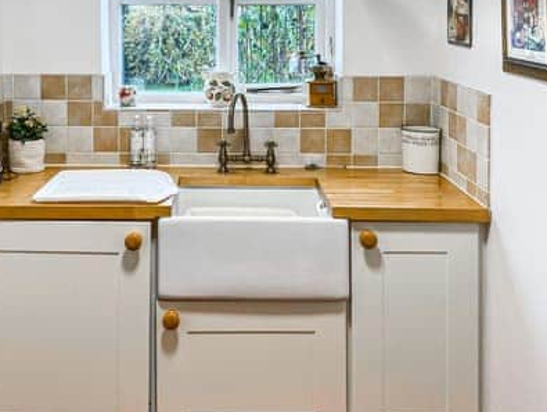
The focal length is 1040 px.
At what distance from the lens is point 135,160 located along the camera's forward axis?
385 centimetres

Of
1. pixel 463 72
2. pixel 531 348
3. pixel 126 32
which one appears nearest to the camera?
pixel 531 348

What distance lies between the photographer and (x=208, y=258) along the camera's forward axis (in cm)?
316

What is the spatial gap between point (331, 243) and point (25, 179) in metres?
1.14

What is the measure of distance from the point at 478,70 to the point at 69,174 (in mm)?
1435

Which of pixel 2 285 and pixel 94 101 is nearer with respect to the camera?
pixel 2 285

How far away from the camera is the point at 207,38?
4.10 metres

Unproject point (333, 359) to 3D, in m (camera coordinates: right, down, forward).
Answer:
(0.18, 0.47, 3.25)

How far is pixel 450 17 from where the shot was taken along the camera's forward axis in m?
3.56

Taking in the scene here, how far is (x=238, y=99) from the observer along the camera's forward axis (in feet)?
13.0

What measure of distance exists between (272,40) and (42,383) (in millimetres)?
1645

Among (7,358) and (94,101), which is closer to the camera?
(7,358)

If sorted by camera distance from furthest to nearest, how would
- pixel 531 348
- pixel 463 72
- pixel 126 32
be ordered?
pixel 126 32
pixel 463 72
pixel 531 348

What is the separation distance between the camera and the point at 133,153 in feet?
12.6

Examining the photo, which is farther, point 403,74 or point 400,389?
point 403,74

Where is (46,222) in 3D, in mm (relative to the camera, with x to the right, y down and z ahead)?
(-695, 51, 3162)

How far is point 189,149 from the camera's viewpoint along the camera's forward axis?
3.91 m

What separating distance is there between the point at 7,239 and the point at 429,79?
5.46 feet

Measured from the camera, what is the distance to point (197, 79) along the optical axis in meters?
4.11

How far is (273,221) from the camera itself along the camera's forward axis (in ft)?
10.4

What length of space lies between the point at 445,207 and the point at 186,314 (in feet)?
2.80

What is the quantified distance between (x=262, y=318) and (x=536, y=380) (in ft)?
2.81

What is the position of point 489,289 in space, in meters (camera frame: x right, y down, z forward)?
(0.65, 0.25, 3.19)
